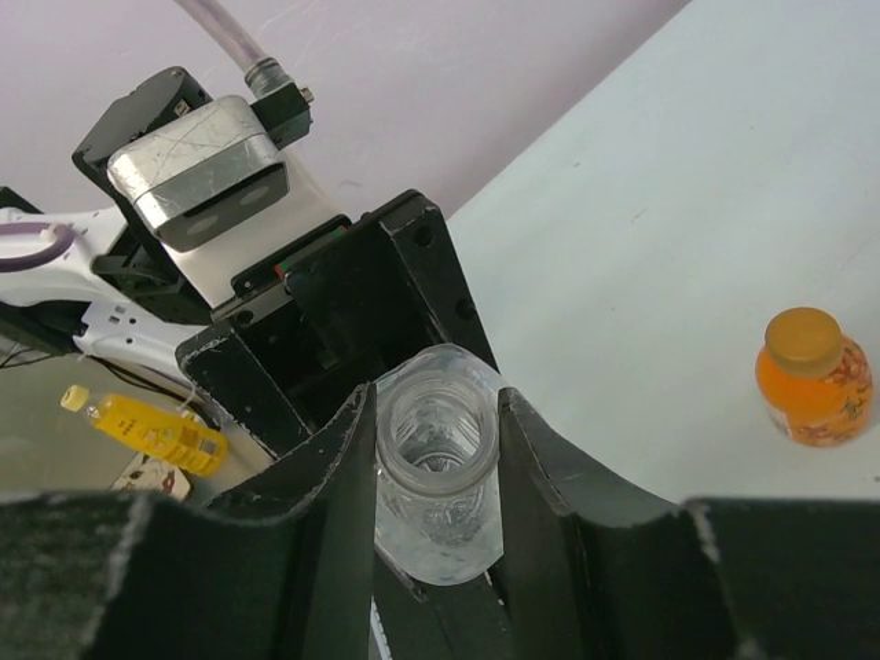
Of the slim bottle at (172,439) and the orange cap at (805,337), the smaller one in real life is the orange cap.
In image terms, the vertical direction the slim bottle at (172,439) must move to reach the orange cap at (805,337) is up.
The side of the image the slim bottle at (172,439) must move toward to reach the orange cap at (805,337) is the right.
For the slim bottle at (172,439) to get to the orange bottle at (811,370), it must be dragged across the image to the right.
